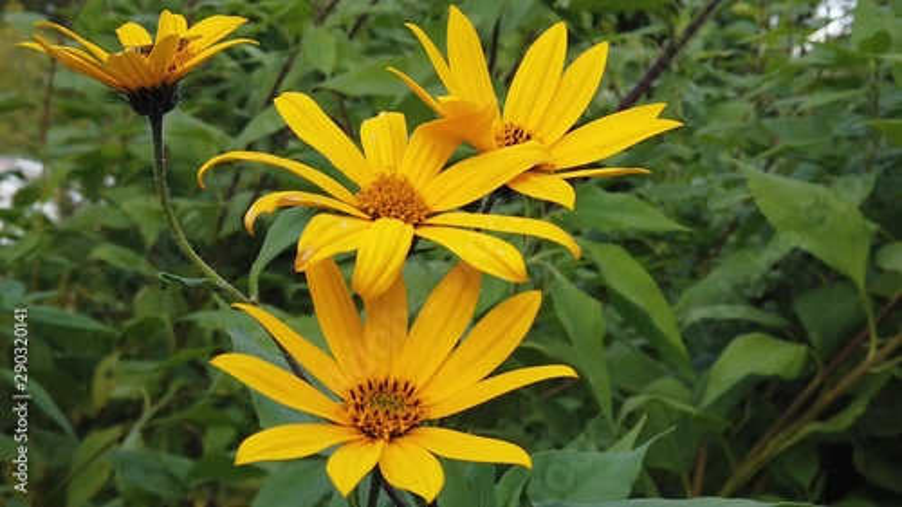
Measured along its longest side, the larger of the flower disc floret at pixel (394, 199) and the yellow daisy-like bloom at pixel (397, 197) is the yellow daisy-like bloom.
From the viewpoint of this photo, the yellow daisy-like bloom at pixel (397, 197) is 38.1 centimeters away.
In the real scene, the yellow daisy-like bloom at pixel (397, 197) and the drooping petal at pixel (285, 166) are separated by 2.5 centimeters, point to point.
